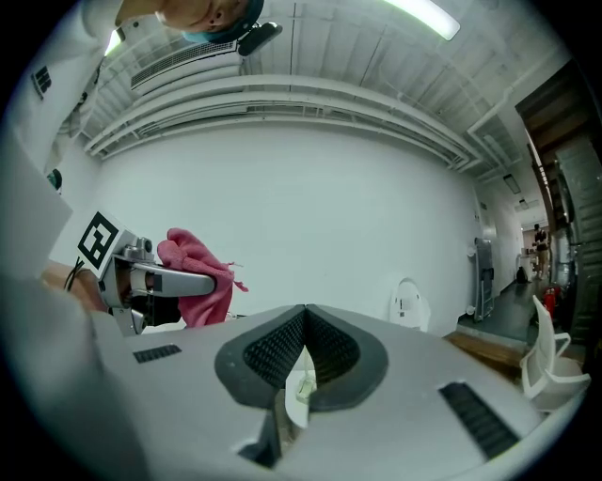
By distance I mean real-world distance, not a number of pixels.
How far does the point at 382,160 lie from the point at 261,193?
4.525 feet

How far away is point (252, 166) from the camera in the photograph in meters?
1.225

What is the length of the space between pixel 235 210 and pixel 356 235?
41.82 inches

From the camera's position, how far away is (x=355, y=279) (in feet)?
3.668

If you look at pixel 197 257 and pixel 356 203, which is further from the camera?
pixel 356 203

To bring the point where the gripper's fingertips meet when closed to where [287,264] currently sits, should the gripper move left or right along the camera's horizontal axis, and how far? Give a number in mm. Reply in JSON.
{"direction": "left", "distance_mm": 119}

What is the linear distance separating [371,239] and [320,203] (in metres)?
0.555

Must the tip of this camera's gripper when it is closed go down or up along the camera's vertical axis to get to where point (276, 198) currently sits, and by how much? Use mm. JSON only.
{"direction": "up", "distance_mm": 382}

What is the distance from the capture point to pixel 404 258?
119.1cm

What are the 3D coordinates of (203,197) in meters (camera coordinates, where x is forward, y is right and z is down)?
(1.132, -0.925, -0.362)

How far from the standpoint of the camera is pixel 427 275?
1.184 meters

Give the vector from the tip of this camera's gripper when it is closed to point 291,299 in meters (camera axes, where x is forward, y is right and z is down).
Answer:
(0.943, -0.089, 0.437)

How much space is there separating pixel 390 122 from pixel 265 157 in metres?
1.518

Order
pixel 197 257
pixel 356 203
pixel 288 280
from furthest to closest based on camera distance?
pixel 356 203, pixel 288 280, pixel 197 257

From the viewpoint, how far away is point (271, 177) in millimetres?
1221

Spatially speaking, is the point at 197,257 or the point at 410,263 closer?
the point at 197,257

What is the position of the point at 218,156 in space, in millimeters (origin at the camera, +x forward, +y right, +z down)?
(1220, -875, -831)

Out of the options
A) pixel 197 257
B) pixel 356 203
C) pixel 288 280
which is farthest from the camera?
pixel 356 203

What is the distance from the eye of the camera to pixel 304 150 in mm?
1304

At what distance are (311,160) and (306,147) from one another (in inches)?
7.17

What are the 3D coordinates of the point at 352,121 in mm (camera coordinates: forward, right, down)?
(1254, 535, -1264)

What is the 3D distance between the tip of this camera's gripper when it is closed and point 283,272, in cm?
101.4

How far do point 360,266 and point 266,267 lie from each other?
2.556ft

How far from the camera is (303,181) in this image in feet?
4.063

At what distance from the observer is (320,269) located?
1.113 m

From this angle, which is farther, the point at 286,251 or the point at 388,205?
the point at 388,205

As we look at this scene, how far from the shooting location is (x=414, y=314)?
101.1 centimetres
